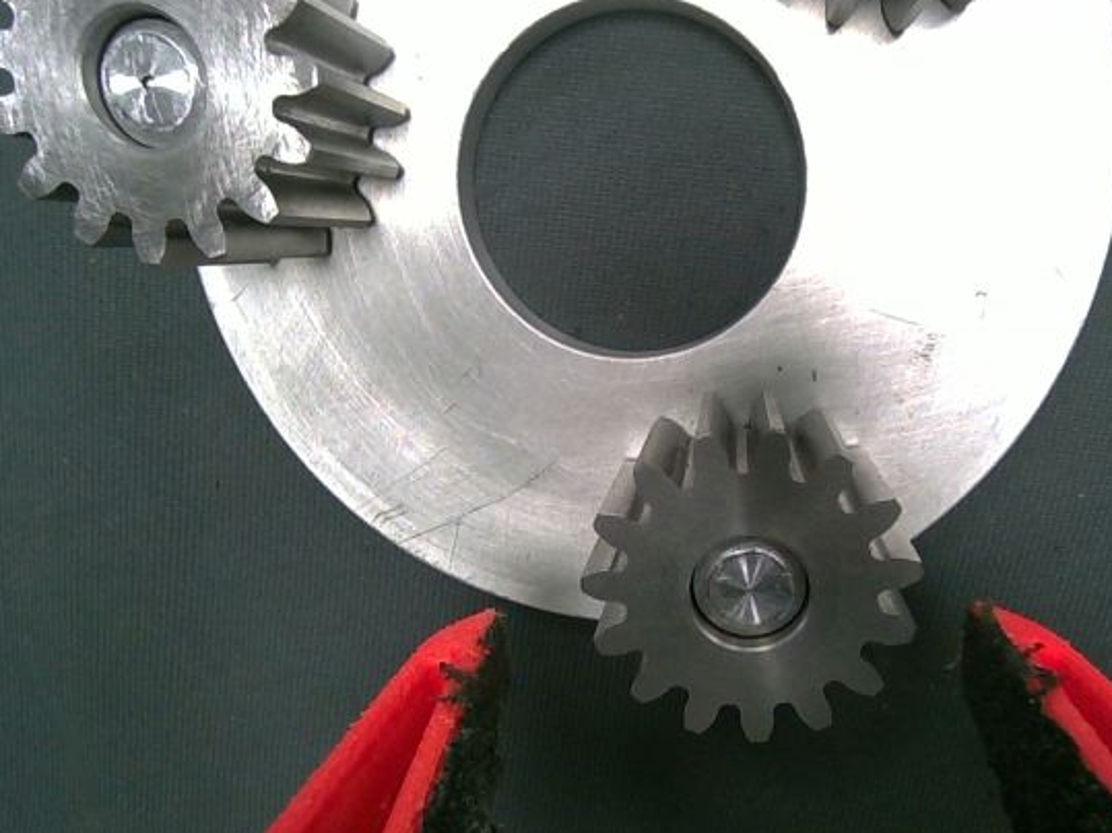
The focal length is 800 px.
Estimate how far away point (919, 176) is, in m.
0.115
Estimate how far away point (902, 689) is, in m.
0.139
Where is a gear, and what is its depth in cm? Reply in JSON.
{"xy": [749, 563], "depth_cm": 10.1}
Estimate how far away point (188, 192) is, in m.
0.095
